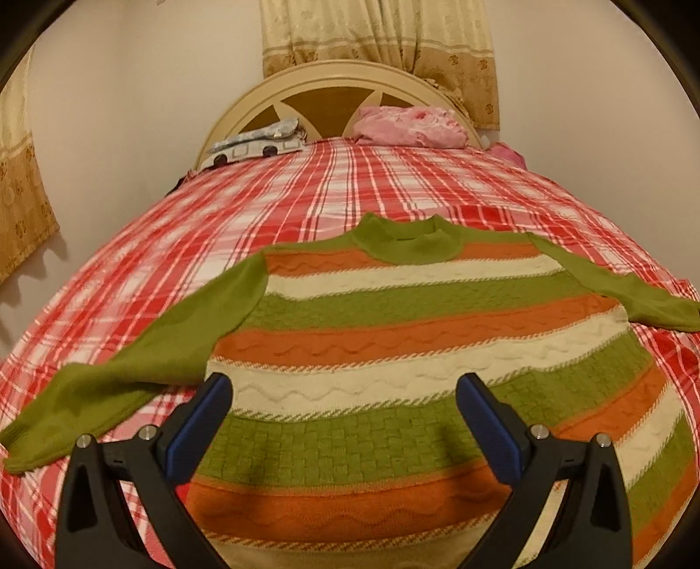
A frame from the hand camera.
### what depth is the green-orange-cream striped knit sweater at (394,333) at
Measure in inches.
About 8.1 in.

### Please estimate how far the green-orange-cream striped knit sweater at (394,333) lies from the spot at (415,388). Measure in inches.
About 2.1 in, straight-line.

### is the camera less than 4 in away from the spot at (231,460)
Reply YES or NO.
NO

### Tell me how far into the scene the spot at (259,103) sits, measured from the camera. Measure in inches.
I'd say 49.5 in.

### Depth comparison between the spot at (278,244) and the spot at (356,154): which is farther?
The spot at (356,154) sits farther back.

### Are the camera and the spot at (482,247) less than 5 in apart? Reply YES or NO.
NO

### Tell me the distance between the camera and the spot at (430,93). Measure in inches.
Maybe 46.6 in.

